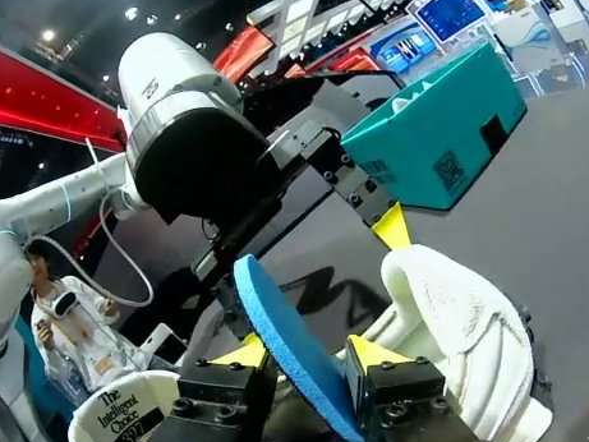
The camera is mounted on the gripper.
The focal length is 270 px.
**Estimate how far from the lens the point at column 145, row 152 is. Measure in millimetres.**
112

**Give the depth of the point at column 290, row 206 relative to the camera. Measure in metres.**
2.586

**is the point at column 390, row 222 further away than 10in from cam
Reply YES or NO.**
NO

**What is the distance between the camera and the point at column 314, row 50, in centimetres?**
589.3

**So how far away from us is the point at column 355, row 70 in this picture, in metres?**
2.546

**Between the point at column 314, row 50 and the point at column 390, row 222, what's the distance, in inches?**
284.3

